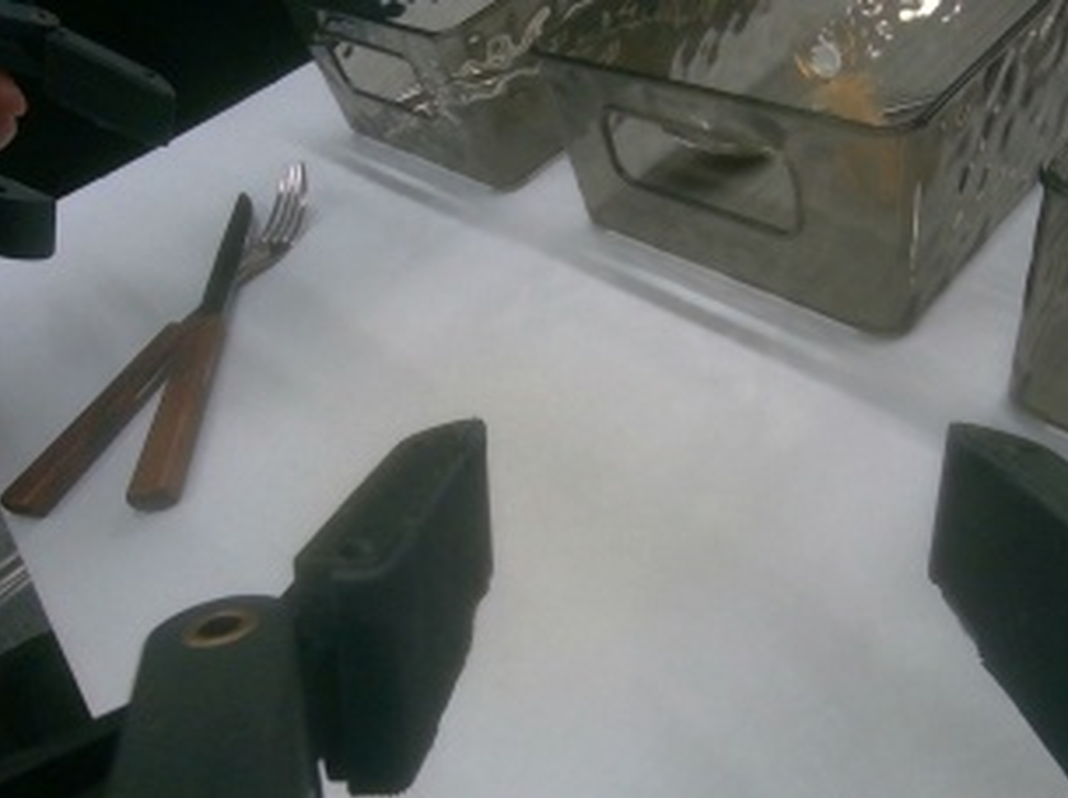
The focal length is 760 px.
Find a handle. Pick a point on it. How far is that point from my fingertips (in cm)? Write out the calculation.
Where the fingertips would meet: at (703, 465), depth ≈ 11.2 cm
Handle: at (33, 495), depth ≈ 27.7 cm
Forward = object depth - fingertip depth = 27.7 - 11.2 = 16.5 cm
Right of the fingertips ≈ -23.3 cm
Down from the fingertips ≈ 2.1 cm
Total distance = sqrt(forward^2 + right^2 + down^2) = sqrt(16.5^2 + (-23.3)^2 + 2.1^2) = 28.6 cm
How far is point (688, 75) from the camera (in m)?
0.335
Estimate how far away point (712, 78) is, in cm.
34.8
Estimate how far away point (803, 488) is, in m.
0.220
